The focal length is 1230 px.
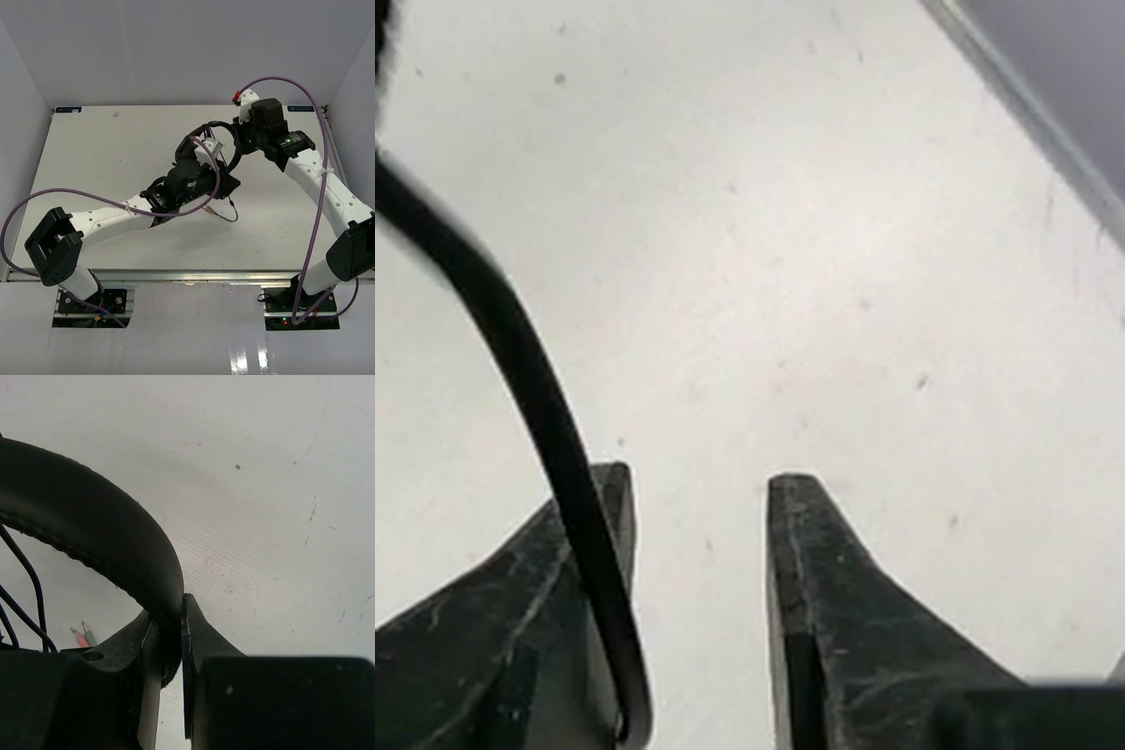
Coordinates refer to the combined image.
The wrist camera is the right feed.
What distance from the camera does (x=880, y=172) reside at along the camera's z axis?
1.647 ft

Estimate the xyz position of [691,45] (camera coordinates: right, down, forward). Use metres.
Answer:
(-0.023, -0.128, 0.477)

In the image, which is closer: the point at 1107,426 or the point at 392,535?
the point at 392,535

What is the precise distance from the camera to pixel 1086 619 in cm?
46.7

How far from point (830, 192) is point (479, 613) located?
15.74 inches

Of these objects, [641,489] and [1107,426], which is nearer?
[641,489]

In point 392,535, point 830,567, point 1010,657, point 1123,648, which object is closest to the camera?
point 830,567

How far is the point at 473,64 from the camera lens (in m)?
0.42

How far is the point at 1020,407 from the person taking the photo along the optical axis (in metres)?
0.49

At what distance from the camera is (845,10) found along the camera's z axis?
1.736ft

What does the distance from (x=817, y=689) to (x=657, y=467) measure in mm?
317

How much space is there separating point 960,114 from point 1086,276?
3.57 inches

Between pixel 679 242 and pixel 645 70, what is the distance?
72 mm

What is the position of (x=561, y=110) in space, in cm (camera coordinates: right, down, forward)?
(-6.7, -9.3, 43.3)

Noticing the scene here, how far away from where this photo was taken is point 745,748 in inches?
14.87

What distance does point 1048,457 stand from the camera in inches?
19.27

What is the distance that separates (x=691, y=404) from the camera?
41.5cm
